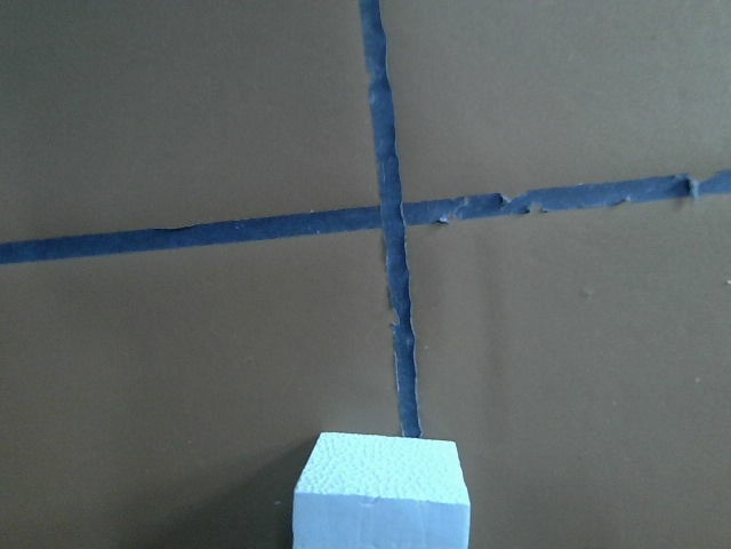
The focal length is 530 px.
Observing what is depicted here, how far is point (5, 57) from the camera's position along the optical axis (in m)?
0.237

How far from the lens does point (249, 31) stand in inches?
9.05

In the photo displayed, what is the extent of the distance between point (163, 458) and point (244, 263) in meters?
0.097

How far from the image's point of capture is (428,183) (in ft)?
0.751

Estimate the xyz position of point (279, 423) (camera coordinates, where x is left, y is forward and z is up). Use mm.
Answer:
(39, 237, -68)

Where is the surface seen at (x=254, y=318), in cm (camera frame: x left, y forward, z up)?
(5.0, 23.6, -2.0)

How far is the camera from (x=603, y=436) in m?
0.229

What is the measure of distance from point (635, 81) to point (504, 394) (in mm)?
144

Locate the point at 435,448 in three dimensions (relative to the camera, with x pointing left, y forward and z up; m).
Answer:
(-0.029, 0.222, -0.074)

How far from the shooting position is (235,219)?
0.234 metres

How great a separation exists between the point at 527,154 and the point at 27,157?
0.729 feet

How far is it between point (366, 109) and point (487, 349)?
4.60 inches

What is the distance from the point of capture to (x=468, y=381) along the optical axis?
0.232m

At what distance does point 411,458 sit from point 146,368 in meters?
0.125

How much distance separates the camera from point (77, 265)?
23.9 cm

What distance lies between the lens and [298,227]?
0.233 metres

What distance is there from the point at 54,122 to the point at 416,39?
0.165m

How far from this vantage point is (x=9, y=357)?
243 millimetres
